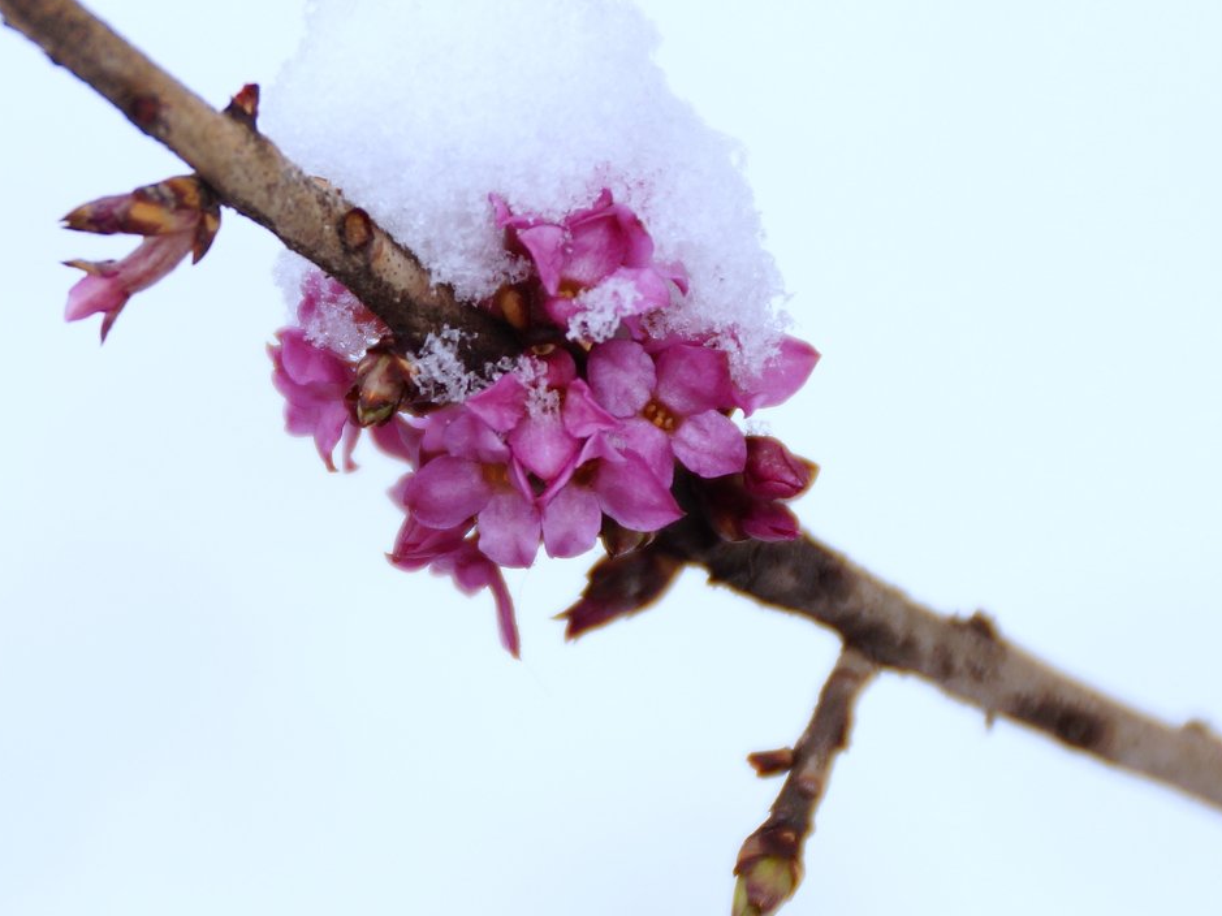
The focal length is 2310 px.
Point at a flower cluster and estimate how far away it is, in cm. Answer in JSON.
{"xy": [556, 410], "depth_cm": 17.0}
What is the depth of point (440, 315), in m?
0.17
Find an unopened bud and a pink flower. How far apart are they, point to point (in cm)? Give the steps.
Unopened bud: pixel (154, 212), depth ≈ 15.5 cm
Pink flower: pixel (591, 266), depth ≈ 17.0 cm
Offset across the image ≈ 3.0 cm
Depth offset = 17.0 - 15.5 = 1.5 cm
Distance = sqrt(offset across the image^2 + depth offset^2) = sqrt(3.0^2 + 1.5^2) = 3.4 cm
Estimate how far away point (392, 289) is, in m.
0.17
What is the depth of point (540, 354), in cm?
17.2
